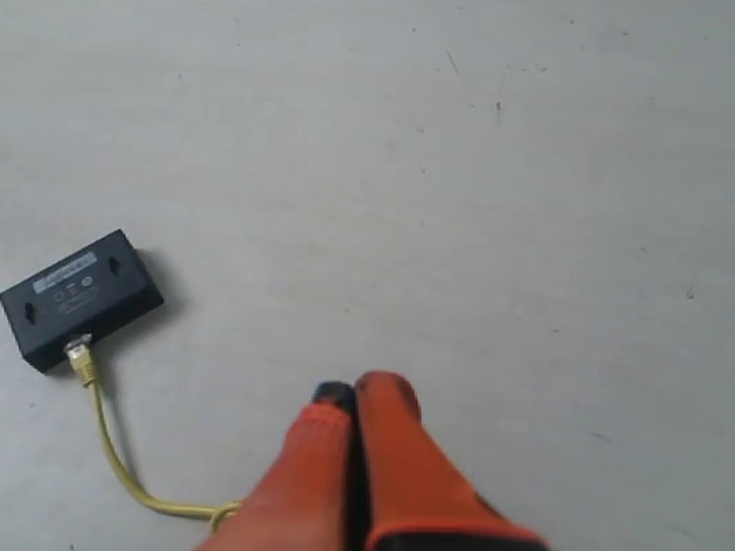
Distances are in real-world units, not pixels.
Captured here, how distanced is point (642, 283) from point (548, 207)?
0.244ft

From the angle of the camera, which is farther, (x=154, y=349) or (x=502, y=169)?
(x=502, y=169)

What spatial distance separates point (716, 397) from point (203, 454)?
27.9 centimetres

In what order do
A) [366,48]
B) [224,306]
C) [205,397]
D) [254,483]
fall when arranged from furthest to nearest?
[366,48]
[224,306]
[205,397]
[254,483]

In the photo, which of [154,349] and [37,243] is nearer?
[154,349]

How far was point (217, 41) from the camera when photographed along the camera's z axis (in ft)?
1.819

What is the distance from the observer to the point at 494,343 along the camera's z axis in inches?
15.58

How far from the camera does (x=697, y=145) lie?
455mm

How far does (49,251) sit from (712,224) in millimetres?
432

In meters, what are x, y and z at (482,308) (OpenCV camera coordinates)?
(0.069, 0.020, 0.408)

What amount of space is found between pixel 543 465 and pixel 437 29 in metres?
0.348

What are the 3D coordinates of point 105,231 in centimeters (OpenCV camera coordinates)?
(-18.2, -3.1, 46.3)

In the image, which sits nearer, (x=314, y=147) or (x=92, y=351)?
(x=92, y=351)

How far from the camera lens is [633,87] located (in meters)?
0.486

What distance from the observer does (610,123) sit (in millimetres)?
471

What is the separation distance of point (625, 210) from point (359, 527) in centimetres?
37.8

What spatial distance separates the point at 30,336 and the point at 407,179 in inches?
10.12

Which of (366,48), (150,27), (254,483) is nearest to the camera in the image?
(254,483)

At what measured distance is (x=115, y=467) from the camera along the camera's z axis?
0.371 meters

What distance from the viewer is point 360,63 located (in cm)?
52.6

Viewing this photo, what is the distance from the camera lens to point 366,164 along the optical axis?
0.473 m

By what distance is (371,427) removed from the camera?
3.84 inches

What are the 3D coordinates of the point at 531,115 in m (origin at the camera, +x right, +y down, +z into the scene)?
(0.117, -0.115, 0.482)
